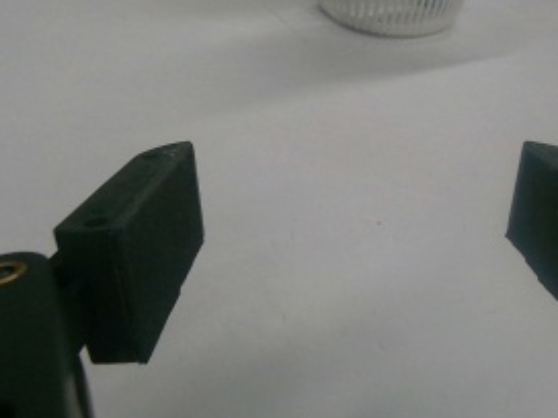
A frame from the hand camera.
* **the surface at (468, 386) → the surface at (417, 228) length:** 7.6 cm
* **the surface at (399, 240) → the surface at (493, 93) length:** 17.0 cm
* **the surface at (56, 156) → the surface at (122, 78) length:** 7.4 cm
* **measured depth of the surface at (298, 255):** 19.3 cm
